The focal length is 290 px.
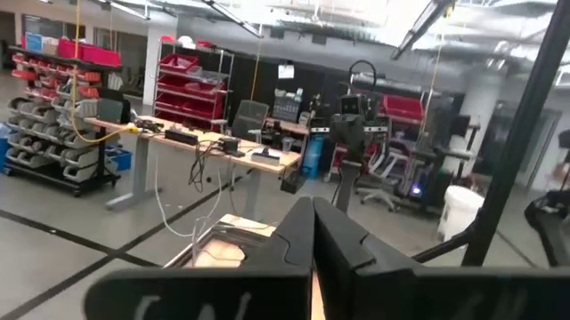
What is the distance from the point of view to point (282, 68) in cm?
488.8

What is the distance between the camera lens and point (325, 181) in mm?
4621

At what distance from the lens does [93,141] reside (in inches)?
96.07

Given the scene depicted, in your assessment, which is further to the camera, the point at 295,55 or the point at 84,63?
the point at 295,55

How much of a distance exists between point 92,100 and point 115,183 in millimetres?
992

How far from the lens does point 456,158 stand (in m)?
3.879

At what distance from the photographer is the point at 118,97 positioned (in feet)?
7.941

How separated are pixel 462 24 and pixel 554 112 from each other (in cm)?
180.0

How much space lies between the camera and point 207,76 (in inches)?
198.87

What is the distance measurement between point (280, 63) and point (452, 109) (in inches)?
108.99

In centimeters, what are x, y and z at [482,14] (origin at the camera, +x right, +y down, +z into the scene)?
(264.4, -200.9, 386.7)

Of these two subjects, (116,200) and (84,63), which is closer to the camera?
(84,63)

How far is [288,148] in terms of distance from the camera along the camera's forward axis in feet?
8.590

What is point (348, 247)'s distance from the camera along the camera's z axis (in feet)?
0.222

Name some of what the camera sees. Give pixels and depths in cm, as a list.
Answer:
- red bins (85,53): 243.6 cm

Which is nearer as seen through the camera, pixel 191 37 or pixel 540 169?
pixel 540 169

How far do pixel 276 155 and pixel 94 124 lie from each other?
1572mm

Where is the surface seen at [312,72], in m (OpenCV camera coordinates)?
(0.413, -1.504, 4.804)
